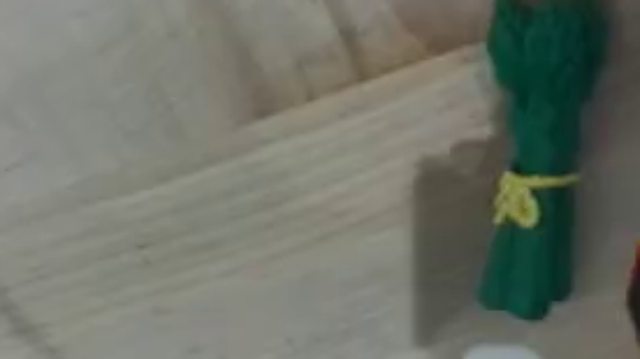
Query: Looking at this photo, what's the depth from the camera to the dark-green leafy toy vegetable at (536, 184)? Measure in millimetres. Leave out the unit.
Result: 244
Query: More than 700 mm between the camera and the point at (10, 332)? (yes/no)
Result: No.
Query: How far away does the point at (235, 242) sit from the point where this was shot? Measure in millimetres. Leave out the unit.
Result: 281
